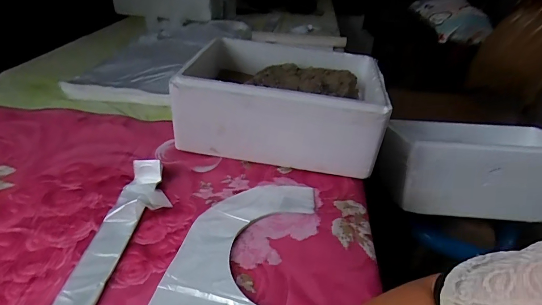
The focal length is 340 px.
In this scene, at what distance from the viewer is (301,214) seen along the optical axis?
533 mm

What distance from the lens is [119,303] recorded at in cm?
40.2

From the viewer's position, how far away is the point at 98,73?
2.660 ft

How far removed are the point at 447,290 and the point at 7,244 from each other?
53.4 cm

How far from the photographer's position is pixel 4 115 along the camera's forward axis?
2.267ft

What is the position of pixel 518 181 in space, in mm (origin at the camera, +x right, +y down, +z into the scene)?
(504, 58, 685)

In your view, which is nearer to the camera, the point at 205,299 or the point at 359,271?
the point at 205,299

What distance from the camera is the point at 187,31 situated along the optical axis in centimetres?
106.3

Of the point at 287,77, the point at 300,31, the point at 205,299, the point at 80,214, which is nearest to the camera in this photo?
the point at 205,299

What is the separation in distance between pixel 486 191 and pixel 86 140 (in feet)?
2.650

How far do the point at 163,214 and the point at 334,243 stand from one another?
261 millimetres

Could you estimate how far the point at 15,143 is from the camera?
2.065 ft

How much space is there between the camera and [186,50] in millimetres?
1006

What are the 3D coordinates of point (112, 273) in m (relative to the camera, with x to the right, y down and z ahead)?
(-0.202, 0.155, 0.430)

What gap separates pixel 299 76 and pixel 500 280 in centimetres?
51.2

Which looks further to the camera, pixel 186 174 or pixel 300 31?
pixel 300 31

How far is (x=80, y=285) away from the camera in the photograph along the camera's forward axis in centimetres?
40.8

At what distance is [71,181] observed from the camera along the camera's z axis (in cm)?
56.0

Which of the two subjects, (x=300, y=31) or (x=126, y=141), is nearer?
(x=126, y=141)

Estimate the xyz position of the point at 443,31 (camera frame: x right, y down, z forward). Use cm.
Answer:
(121.9, -85.1, 237.8)

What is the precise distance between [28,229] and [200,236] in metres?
0.245

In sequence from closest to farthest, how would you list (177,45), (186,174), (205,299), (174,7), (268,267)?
(205,299) → (268,267) → (186,174) → (177,45) → (174,7)

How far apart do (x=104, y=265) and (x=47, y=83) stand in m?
0.584
